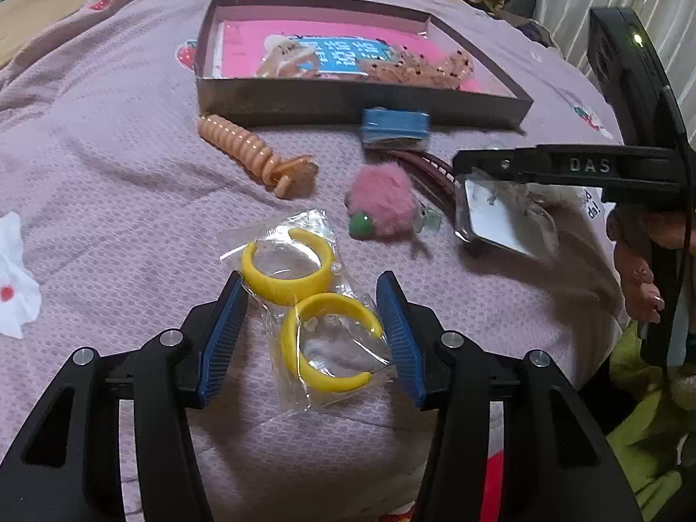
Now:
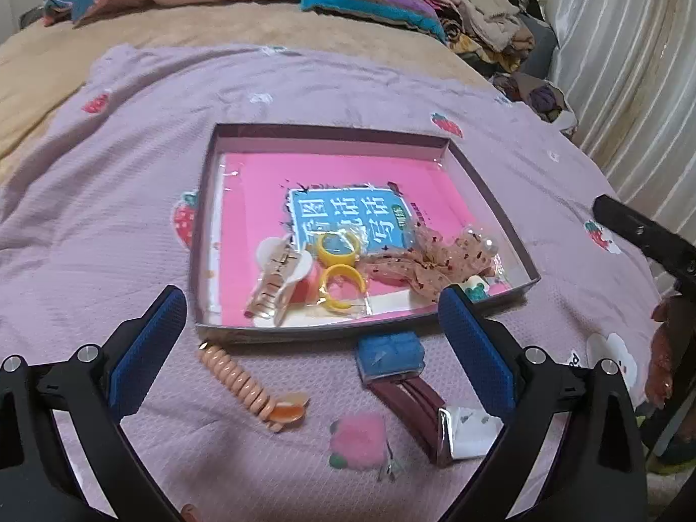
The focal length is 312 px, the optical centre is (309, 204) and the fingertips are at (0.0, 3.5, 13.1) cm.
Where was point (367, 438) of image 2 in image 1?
[392, 180]
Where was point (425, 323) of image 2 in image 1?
[425, 102]
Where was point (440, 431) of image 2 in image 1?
[456, 192]
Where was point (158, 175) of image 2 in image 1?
[161, 32]
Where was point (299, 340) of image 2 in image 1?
[302, 116]
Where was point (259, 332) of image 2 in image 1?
[263, 86]
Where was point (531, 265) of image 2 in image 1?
[520, 89]
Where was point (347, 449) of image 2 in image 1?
[370, 195]
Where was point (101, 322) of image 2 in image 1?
[100, 123]
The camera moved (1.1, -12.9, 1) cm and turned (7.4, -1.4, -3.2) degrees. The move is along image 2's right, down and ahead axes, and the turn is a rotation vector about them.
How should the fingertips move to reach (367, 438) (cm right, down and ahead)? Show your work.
Same point in image 1: (392, 180)
Lens distortion: too large to triangulate
Depth by eye ~ 14.5 cm
Right of the camera ~ 3.5 cm
Down from the camera ~ 14.0 cm
From the fingertips = (right, down, depth) - fingertips = (3.5, 14.0, 14.5) - (0.0, 3.5, 13.1) = (3.5, 10.5, 1.4) cm
Between the fingers? no
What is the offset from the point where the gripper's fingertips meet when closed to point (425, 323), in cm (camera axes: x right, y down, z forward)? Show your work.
Same point in image 1: (425, 102)
Lens distortion: too large to triangulate
Depth by eye ~ 21.5 cm
Right of the camera ~ 8.9 cm
Down from the camera ~ 9.1 cm
From the fingertips = (right, down, depth) - fingertips = (8.9, 9.1, 21.5) - (0.0, 3.5, 13.1) = (8.9, 5.6, 8.4) cm
Between the fingers? no
